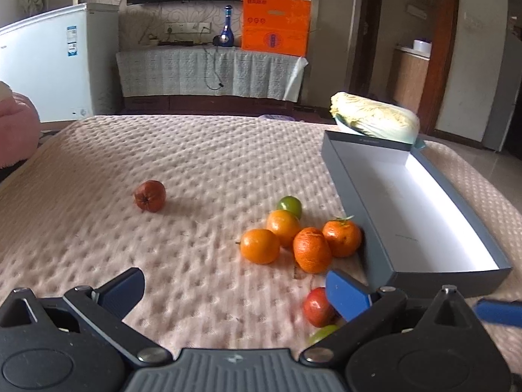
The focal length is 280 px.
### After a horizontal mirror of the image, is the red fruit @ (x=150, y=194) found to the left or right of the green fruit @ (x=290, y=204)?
right

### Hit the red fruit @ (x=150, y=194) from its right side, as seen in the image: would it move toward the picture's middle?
no

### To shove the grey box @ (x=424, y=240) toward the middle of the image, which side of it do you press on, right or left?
right

